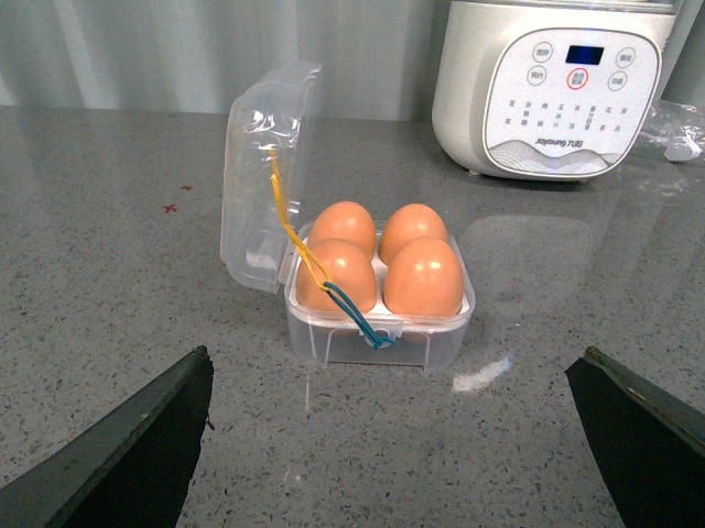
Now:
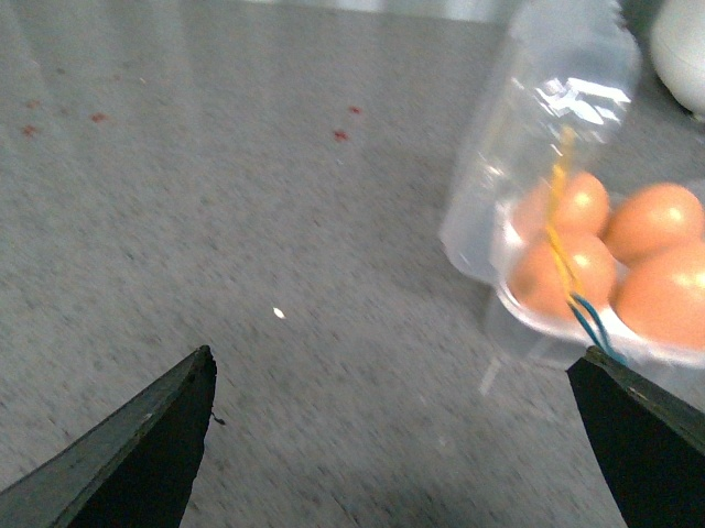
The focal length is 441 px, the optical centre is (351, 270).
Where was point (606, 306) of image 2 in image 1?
[378, 299]
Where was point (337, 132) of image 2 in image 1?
[167, 206]
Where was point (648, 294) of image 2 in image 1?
[398, 282]
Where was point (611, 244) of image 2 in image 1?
[382, 255]
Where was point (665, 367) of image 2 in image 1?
[425, 339]
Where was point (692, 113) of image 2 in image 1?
[468, 170]
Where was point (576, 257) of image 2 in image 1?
[339, 260]
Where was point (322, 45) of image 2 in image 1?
[161, 140]
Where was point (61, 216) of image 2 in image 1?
out of view
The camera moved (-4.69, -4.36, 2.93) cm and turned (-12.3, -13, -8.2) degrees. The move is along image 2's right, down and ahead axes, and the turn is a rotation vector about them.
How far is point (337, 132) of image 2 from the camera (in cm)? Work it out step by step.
In image 1: (167, 206)
Lens distortion: small
Without the rotation = (167, 206) rotated by (12.3, 13, 8.2) degrees = (286, 93)
Parallax in x = 286 - 337 = -51 px
Pixels from centre = 286 - 351 = -65 px
Depth = (focal length * move right - pixels from centre * move ahead) / parallax = (441 * (-4.69) - (-65) * 2.93) / (-51) = (-2068.29 - (-190.45)) / (-51) = -1877.84 / (-51) = 36.8 cm
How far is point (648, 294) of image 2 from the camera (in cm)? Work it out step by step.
In image 1: (398, 282)
Lens distortion: small
Without the rotation = (398, 282) rotated by (12.3, 13, 8.2) degrees = (510, 199)
Parallax in x = 510 - 648 = -138 px
Pixels from centre = 510 - 351 = 159 px
Depth = (focal length * move right - pixels from centre * move ahead) / parallax = (441 * (-4.69) - 159 * 2.93) / (-138) = (-2068.29 - 465.87) / (-138) = -2534.16 / (-138) = 18.4 cm
